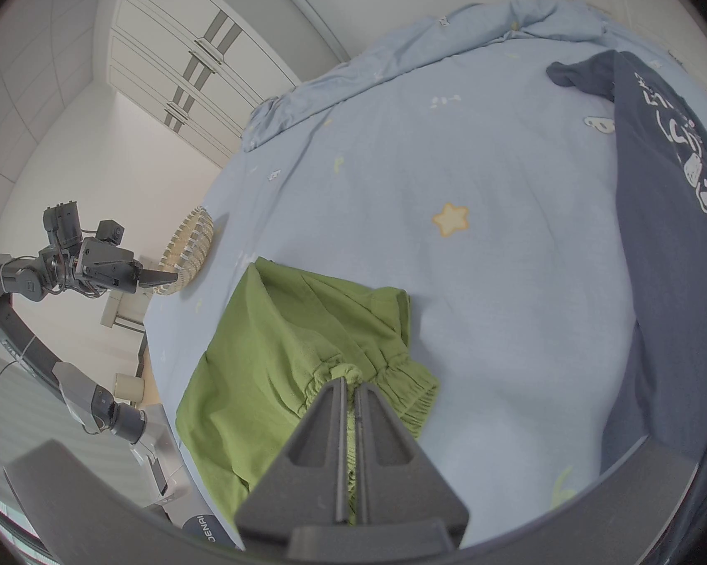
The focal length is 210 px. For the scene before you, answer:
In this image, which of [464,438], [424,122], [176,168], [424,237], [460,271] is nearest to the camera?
[464,438]

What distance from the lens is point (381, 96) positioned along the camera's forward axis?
371 millimetres

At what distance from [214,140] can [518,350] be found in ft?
7.801

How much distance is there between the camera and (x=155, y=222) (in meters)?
2.038

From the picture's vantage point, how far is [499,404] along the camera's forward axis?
0.112 meters

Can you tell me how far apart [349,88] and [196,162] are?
2.329 m

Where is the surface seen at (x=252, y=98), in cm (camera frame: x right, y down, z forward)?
(-65.4, -120.6, 103.5)

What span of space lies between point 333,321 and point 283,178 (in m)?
0.384

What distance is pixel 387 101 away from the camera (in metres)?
0.344

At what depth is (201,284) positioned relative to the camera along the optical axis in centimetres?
45.1

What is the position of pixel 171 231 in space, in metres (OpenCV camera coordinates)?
(-2.402, -0.655, 2.238)

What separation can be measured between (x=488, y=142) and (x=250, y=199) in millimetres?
513

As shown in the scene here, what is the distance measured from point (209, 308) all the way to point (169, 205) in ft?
9.022

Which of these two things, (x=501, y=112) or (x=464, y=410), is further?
(x=501, y=112)

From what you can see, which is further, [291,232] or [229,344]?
[291,232]

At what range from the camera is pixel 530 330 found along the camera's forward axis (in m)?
0.119

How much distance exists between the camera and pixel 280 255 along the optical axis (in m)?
0.303

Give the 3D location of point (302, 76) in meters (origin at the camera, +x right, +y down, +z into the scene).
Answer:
(-0.278, -1.145, 0.878)

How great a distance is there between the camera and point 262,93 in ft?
3.275

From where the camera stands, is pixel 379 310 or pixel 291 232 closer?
pixel 379 310

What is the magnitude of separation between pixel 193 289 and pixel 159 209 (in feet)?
8.641

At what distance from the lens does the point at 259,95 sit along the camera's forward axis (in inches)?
39.98

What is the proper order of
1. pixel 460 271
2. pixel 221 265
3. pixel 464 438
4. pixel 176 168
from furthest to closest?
pixel 176 168
pixel 221 265
pixel 460 271
pixel 464 438
